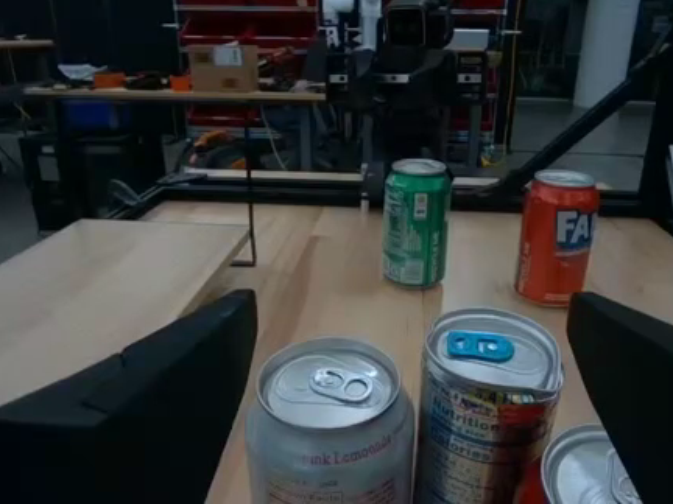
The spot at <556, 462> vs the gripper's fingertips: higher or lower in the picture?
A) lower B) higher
A
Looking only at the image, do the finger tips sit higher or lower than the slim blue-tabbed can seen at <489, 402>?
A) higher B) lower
A
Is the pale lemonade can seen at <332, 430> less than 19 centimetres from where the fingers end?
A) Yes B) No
A
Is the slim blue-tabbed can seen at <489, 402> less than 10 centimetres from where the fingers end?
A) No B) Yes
B
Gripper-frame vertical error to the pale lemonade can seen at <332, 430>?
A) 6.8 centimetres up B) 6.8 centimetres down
B
